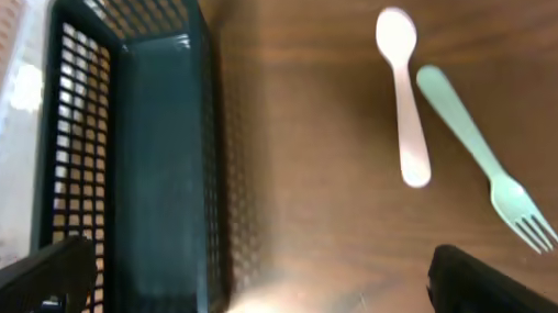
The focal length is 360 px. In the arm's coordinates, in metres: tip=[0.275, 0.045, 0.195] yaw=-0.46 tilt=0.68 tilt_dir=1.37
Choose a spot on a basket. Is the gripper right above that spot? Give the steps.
Basket: at (141, 140)
Going straight down, the gripper lands at: (312, 236)
Offset right in the picture: about -0.158 m
Offset up in the picture: about 0.086 m
Picture right, in the arm's axes = (cos(yaw), sin(yaw)) = (cos(-0.46), sin(-0.46)) = (0.896, -0.444)
Picture up, in the arm's axes = (-sin(yaw), cos(yaw)) = (0.444, 0.896)
Move = offset right * picture right + offset up * picture up = -0.158 * (0.896, -0.444) + 0.086 * (0.444, 0.896) = (-0.103, 0.147) m
Goal = tip + move = (0.275, 0.045) + (-0.103, 0.147) = (0.172, 0.192) m
Distance to move = sqrt((-0.103)^2 + 0.147^2) = 0.179 m
Lined up (within 0.02 m)? 0.179 >= 0.02, so no
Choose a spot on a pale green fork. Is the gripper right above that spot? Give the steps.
Pale green fork: at (482, 156)
Going straight down, the gripper lands at: (312, 236)
Offset right in the picture: about 0.135 m
Offset up in the picture: about 0.063 m
Picture right, in the arm's axes = (cos(yaw), sin(yaw)) = (cos(-0.46), sin(-0.46)) = (0.896, -0.444)
Picture up, in the arm's axes = (-sin(yaw), cos(yaw)) = (0.444, 0.896)
Move = offset right * picture right + offset up * picture up = 0.135 * (0.896, -0.444) + 0.063 * (0.444, 0.896) = (0.149, -0.003) m
Goal = tip + move = (0.275, 0.045) + (0.149, -0.003) = (0.424, 0.042) m
Distance to move = sqrt(0.149^2 + (-0.003)^2) = 0.149 m
Lined up (within 0.02 m)? 0.149 >= 0.02, so no
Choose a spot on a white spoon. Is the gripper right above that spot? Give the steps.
White spoon: at (406, 85)
Going straight down, the gripper lands at: (312, 236)
Offset right in the picture: about 0.084 m
Offset up in the picture: about 0.126 m
Picture right, in the arm's axes = (cos(yaw), sin(yaw)) = (cos(-0.46), sin(-0.46)) = (0.896, -0.444)
Picture up, in the arm's axes = (-sin(yaw), cos(yaw)) = (0.444, 0.896)
Move = offset right * picture right + offset up * picture up = 0.084 * (0.896, -0.444) + 0.126 * (0.444, 0.896) = (0.131, 0.076) m
Goal = tip + move = (0.275, 0.045) + (0.131, 0.076) = (0.406, 0.121) m
Distance to move = sqrt(0.131^2 + 0.076^2) = 0.151 m
Lined up (within 0.02 m)? 0.151 >= 0.02, so no
